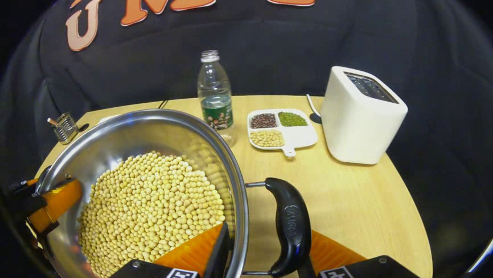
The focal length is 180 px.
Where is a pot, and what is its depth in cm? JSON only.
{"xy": [147, 131], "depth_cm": 19.7}
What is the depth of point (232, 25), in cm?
42.6
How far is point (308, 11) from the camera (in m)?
0.375
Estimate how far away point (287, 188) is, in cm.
12.6
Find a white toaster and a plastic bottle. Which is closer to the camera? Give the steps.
White toaster: at (360, 113), depth ~ 25.6 cm
Plastic bottle: at (215, 96), depth ~ 28.8 cm
Comparison: 25.6 < 28.8
Closer to the camera: white toaster
